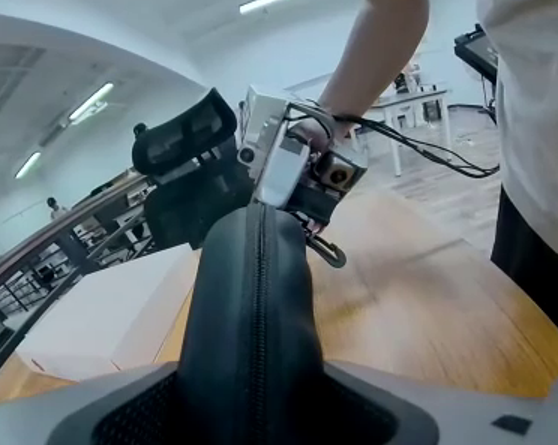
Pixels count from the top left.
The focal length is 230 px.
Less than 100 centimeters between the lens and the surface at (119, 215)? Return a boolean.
False
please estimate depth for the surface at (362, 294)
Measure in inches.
9.2
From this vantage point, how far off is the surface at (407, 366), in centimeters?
15.0
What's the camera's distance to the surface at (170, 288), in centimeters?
29.0
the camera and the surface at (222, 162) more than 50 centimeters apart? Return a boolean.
True
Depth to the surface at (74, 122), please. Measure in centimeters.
308.4
